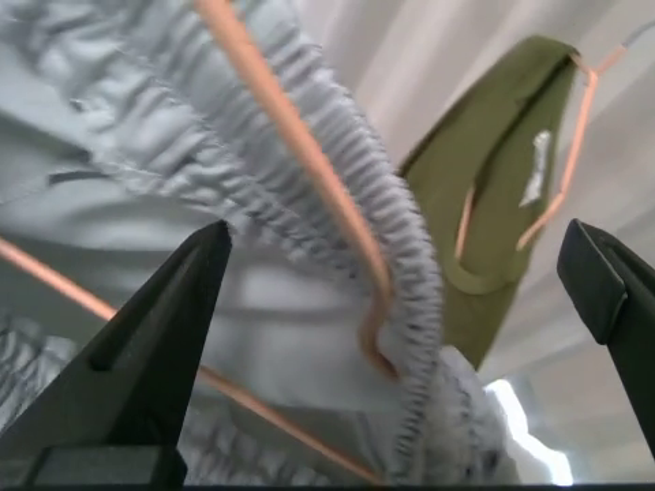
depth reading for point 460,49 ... 1.01 m
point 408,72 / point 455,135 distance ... 0.79 m
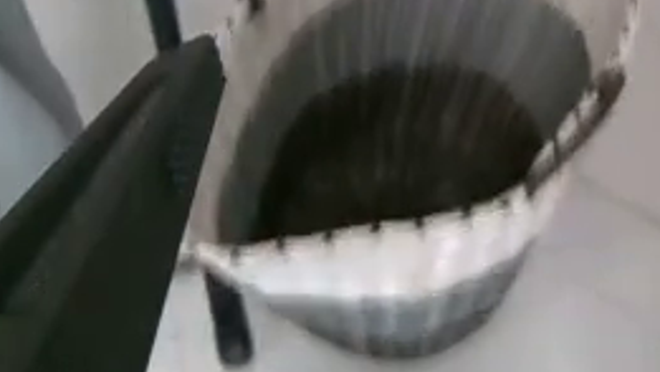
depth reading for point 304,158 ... 1.02 m
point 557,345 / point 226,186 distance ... 0.51 m
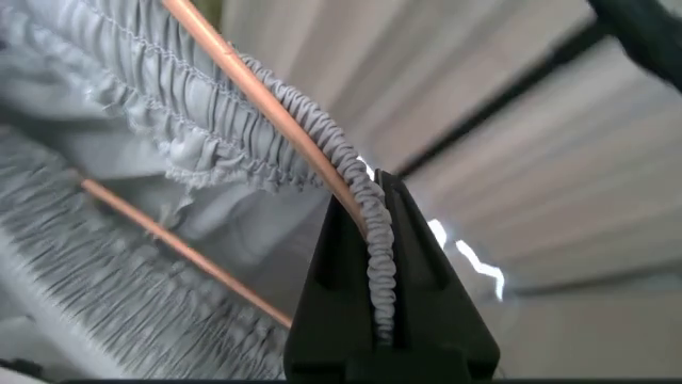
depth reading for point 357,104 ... 1.21 m
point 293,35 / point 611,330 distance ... 1.38 m
